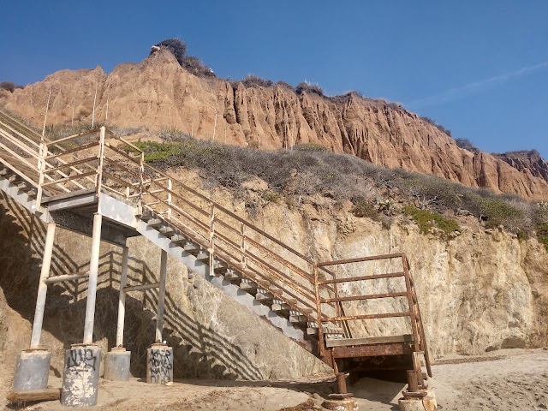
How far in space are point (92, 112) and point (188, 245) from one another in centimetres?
3142

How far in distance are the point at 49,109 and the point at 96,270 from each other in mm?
34374

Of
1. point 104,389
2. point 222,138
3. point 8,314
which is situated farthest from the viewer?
point 222,138

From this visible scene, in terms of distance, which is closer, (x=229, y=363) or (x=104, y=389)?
(x=104, y=389)

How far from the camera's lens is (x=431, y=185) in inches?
999

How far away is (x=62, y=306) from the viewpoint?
43.1 ft

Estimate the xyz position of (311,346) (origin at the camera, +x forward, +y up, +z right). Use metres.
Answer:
(9.91, -3.12, 0.82)

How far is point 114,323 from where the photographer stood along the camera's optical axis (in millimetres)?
13352

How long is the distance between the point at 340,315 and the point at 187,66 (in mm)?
41854

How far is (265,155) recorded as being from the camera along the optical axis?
77.1 feet

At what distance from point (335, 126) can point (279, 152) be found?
2635cm

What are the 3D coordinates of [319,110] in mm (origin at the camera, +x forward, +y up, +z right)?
(51781, 10942, 5298)

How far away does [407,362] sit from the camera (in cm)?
985

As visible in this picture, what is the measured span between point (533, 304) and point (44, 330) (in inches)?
802

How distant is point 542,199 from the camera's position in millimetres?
49781

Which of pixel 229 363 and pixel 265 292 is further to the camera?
pixel 229 363

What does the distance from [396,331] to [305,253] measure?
4882 mm

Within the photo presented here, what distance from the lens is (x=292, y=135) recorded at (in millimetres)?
45906

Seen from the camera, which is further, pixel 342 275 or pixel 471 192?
pixel 471 192

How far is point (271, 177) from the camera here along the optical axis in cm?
2144

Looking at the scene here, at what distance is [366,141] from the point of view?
49781 mm

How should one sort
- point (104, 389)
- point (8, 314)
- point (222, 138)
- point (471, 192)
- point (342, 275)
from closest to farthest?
point (104, 389) < point (8, 314) < point (342, 275) < point (471, 192) < point (222, 138)

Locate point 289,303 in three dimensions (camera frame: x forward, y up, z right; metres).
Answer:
(9.99, -2.19, 0.35)
